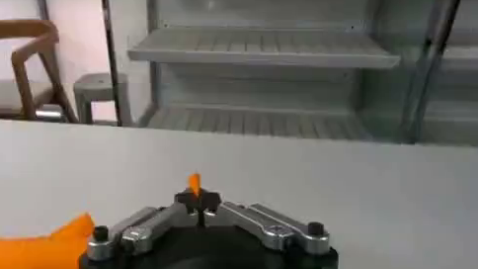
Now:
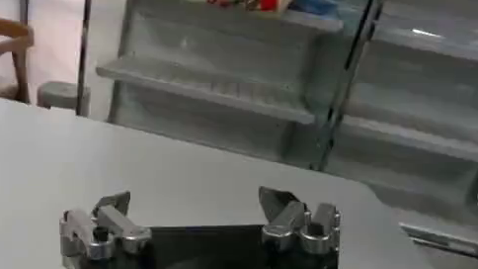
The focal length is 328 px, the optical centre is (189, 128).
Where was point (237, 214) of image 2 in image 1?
[391, 264]
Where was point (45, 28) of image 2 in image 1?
[68, 18]
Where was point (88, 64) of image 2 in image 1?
[118, 49]
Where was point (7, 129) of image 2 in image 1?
[26, 168]
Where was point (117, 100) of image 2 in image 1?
[156, 82]
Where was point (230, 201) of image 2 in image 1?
[368, 237]
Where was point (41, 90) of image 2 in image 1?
[77, 87]
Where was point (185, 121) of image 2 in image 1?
[235, 90]
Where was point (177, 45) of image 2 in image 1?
[212, 6]
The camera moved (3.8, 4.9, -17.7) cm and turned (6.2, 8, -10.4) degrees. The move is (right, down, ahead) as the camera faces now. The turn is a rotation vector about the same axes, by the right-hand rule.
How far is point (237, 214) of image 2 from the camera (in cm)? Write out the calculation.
Same point in image 1: (391, 264)
Lens distortion: small
Without the rotation = (391, 264) rotated by (-6.2, -8, 10.4) degrees = (312, 327)
Parallax in y = 327 - 214 = 113 px
Pixels from centre = 327 - 128 = 199 px
Depth = (focal length * move down - pixels from centre * move ahead) / parallax = (328 * 4.9 - 199 * (-17.7)) / 113 = (1607.2 - (-3522.3)) / 113 = 5129.5 / 113 = 45.4 cm
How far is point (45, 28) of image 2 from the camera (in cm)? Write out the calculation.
Same point in image 1: (68, 18)
Lens distortion: small
Without the rotation = (68, 18) rotated by (-6.2, -8, 10.4) degrees = (38, 26)
Parallax in x = 38 - 45 = -7 px, too small to triangulate
Depth by eye ~ 193.8 cm
